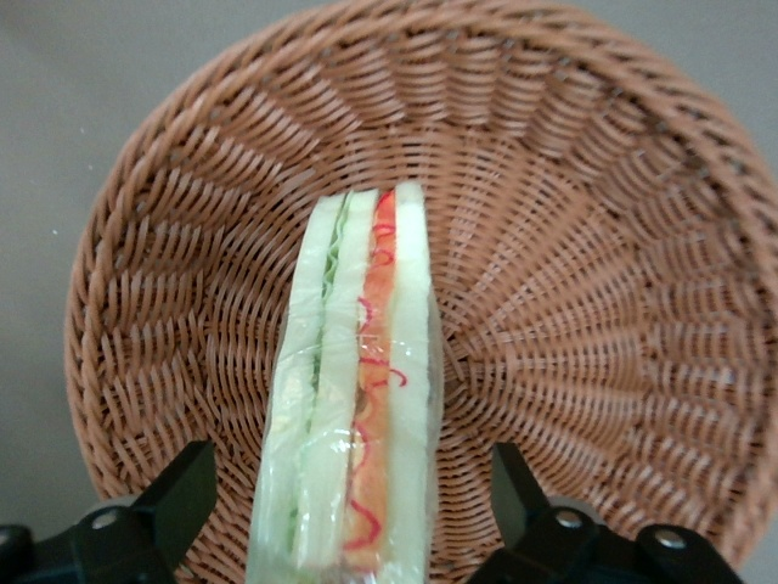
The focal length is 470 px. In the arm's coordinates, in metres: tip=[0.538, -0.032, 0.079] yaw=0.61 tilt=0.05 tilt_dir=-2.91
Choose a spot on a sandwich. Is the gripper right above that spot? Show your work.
Sandwich: pixel (356, 414)
Going straight down, the gripper lands at: (357, 449)
Gap right in the image ≈ 0.004 m
Gap up in the image ≈ 0.023 m
Image right, in the arm's axes = (cos(yaw), sin(yaw)) = (cos(0.61), sin(0.61)) = (0.820, 0.573)
Image up, in the arm's axes = (-sin(yaw), cos(yaw)) = (-0.573, 0.820)
Move = gap right × image right + gap up × image up = 0.004 × (0.820, 0.573) + 0.023 × (-0.573, 0.820) = (-0.010, 0.021) m
New position = tip + move = (0.538, -0.032) + (-0.010, 0.021) = (0.528, -0.011) m
Distance to move = √((-0.010)² + 0.021²) = 0.023 m
Lined up (within 0.02 m)? 0.023 ≥ 0.02, so no
